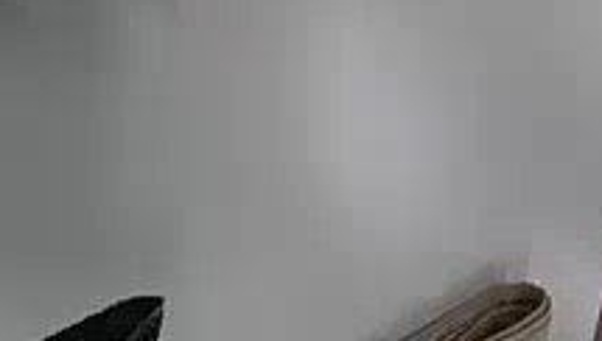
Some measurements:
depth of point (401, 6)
Its depth is about 290 mm.
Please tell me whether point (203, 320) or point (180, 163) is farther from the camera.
I'd go with point (203, 320).
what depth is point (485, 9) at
Roughly 329 mm.
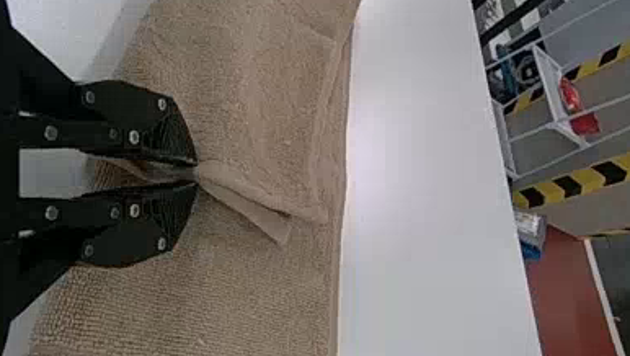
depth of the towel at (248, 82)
Its depth is about 257 mm.
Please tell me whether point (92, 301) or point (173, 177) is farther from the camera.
I'd go with point (173, 177).
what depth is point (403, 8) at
Roughly 485 mm.
